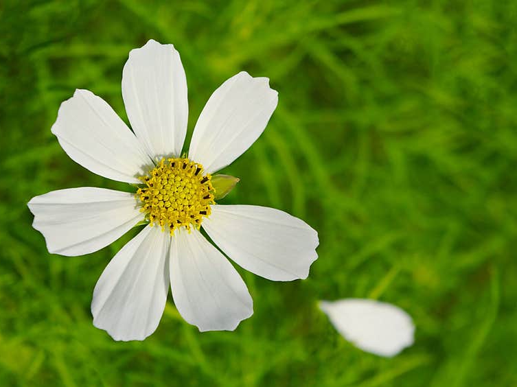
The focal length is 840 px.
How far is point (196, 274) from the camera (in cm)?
18.6
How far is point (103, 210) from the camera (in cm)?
18.0
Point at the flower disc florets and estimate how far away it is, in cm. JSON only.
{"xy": [176, 194], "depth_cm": 18.5}
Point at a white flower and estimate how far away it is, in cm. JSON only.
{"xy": [168, 199], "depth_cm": 18.5}
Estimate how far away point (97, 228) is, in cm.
17.9
